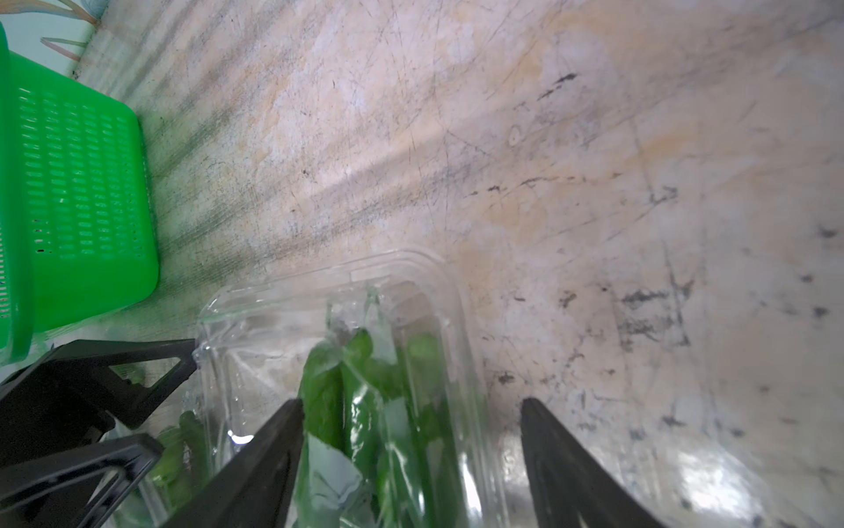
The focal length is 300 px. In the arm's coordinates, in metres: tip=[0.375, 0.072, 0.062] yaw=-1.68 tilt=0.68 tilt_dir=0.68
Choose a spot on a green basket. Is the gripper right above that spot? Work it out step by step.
Green basket: pixel (77, 243)
Spot straight below the gripper: (469, 366)
Gap right in the picture ≈ -0.322 m
Gap up in the picture ≈ 0.054 m
Picture right, in the arm's axes = (cos(yaw), sin(yaw)) = (cos(-1.68), sin(-1.68)) = (-0.109, -0.994)
Picture up, in the arm's axes = (-sin(yaw), cos(yaw)) = (0.994, -0.109)
Move = gap right × picture right + gap up × picture up = -0.322 × (-0.109, -0.994) + 0.054 × (0.994, -0.109) = (0.089, 0.314) m
Goal = tip + move = (0.375, 0.072) + (0.089, 0.314) = (0.464, 0.386) m
Distance to move = √(0.089² + 0.314²) = 0.326 m
Lined up (within 0.02 m)? 0.326 ≥ 0.02, so no
